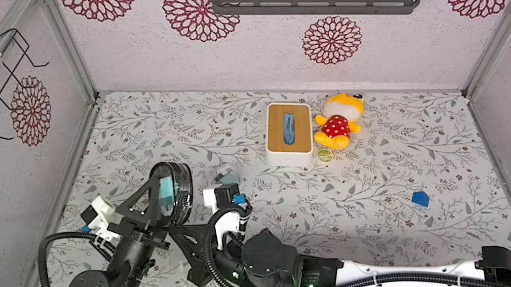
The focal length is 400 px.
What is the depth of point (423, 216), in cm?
97.7
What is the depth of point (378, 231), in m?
0.95
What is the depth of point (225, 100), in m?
1.22
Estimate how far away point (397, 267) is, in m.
0.51
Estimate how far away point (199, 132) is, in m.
1.14
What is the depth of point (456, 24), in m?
1.11
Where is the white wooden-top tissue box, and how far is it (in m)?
(290, 125), 1.111 m
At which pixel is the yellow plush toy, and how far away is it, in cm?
(338, 122), 108.4 cm
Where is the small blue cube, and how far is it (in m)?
(420, 197), 1.007 m
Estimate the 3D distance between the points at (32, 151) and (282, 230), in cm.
63.9
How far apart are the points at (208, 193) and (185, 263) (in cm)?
38.4
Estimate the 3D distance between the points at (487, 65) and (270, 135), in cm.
67.9
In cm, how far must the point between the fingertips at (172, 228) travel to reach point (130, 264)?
8.1
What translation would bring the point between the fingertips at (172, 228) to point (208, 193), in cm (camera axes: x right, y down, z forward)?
6.8, -6.6, -6.1
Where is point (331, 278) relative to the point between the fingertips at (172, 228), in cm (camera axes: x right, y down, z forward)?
24.0, 4.1, -11.1
